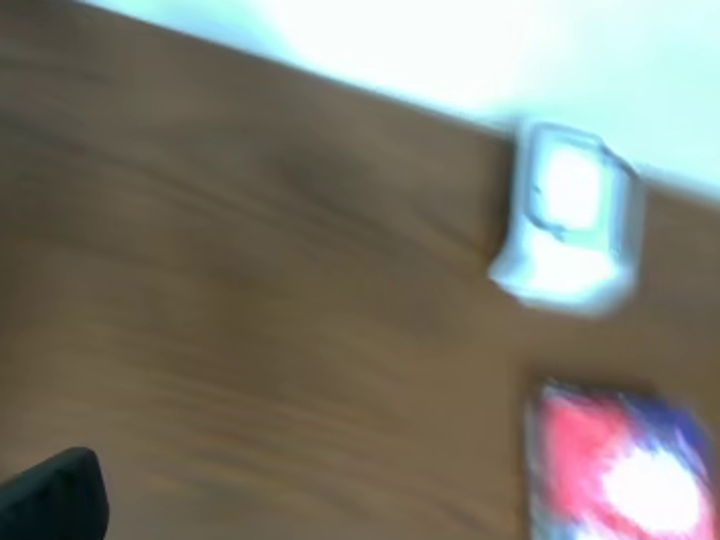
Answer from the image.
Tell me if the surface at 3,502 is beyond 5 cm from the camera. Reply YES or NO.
YES.

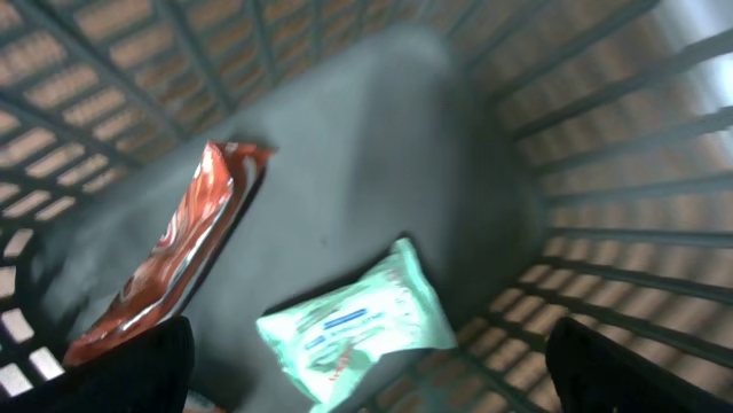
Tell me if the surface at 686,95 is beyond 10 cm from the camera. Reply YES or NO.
YES.

